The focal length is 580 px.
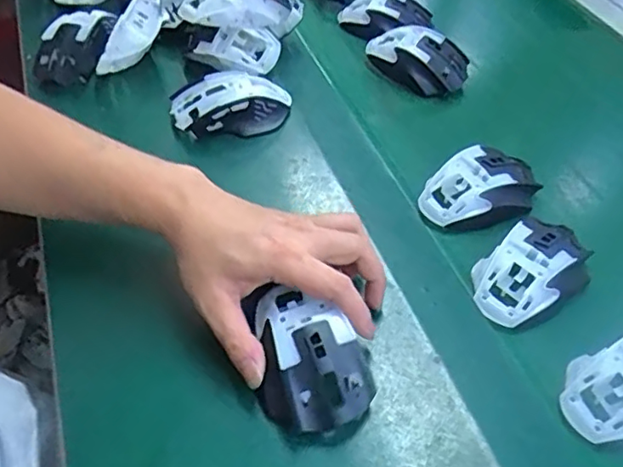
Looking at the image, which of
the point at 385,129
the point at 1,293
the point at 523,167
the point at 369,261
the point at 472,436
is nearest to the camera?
the point at 472,436

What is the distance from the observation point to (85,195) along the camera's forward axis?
413 mm

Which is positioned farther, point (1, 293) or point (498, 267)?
point (1, 293)

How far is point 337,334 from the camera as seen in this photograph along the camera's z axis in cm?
37.8

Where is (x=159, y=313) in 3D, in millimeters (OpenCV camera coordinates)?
(-111, 59, 429)

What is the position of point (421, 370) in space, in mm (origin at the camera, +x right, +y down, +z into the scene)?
(77, 97, 401)

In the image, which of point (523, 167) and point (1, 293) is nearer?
point (523, 167)

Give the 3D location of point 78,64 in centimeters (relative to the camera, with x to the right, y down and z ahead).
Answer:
(-23.8, -17.4, 60.6)

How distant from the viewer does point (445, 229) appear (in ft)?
1.625

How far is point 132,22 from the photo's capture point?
1.993 feet

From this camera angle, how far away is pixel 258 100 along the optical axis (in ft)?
1.817

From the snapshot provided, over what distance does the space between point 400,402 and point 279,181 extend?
24.2 cm

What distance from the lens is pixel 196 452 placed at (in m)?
0.363

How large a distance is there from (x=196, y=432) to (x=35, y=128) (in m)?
0.244

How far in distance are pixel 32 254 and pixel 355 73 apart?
2.786 feet

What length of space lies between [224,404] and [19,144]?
0.234m

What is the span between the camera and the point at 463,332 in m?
0.424

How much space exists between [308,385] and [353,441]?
0.047 meters

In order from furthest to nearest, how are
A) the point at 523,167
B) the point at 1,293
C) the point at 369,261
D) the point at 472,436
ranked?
the point at 1,293, the point at 523,167, the point at 369,261, the point at 472,436

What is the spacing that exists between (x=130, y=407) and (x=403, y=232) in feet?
0.815

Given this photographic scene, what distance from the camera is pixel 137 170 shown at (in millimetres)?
412

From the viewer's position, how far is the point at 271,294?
41.9cm

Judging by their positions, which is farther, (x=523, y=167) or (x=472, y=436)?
(x=523, y=167)
